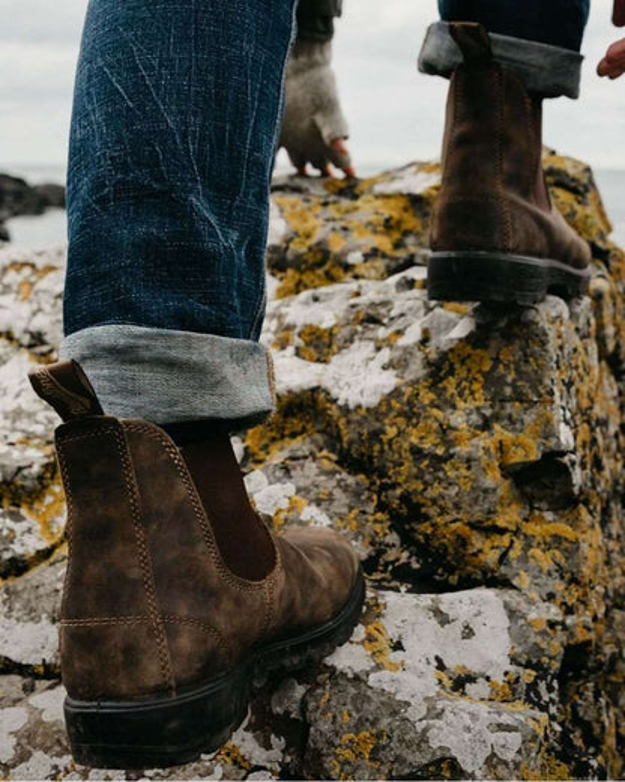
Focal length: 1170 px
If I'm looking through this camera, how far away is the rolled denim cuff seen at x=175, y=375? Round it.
58 cm
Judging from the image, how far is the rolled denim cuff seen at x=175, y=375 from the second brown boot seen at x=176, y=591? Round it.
12 cm
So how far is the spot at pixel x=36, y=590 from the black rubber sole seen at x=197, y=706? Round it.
23 cm
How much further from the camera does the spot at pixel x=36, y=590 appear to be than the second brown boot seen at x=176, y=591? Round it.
18 cm
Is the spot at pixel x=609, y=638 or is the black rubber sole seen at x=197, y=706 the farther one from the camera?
the spot at pixel x=609, y=638
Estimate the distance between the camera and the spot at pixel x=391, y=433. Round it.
85 cm
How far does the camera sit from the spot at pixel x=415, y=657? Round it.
73 cm
